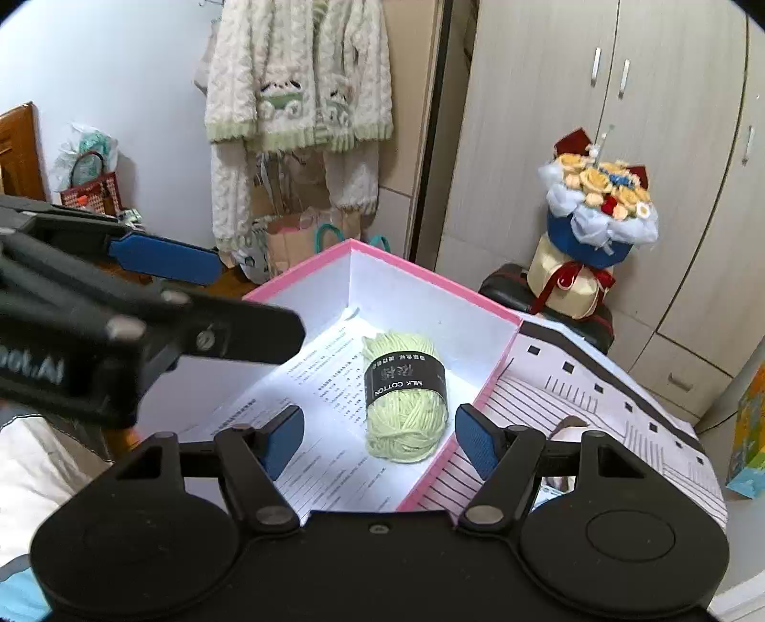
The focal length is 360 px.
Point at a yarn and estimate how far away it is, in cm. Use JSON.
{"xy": [405, 395], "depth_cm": 28.0}
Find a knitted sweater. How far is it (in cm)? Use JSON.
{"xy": [297, 91], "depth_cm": 74.2}
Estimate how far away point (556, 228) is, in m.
0.619
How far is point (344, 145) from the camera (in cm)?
95.6
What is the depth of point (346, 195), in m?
1.165
